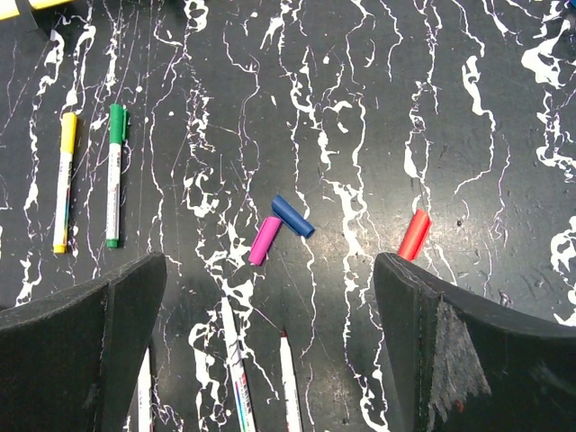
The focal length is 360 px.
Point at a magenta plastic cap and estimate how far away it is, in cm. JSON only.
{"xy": [265, 240], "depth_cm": 29.0}
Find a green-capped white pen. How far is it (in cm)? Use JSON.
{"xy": [113, 175], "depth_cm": 33.1}
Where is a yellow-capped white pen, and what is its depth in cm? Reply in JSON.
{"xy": [63, 180], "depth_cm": 34.2}
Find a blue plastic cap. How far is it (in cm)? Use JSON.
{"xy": [292, 216], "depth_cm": 28.8}
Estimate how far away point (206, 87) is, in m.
0.34
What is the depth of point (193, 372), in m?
0.29
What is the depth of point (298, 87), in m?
0.32
